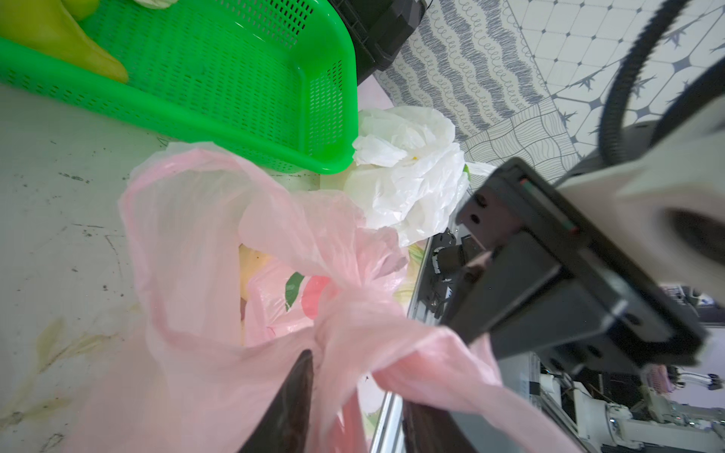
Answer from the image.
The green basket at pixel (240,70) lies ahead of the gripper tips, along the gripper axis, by 0.352 metres.
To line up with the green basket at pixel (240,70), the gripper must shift left.
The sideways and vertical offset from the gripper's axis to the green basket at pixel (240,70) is 0.166 metres to the left and 0.103 metres up.
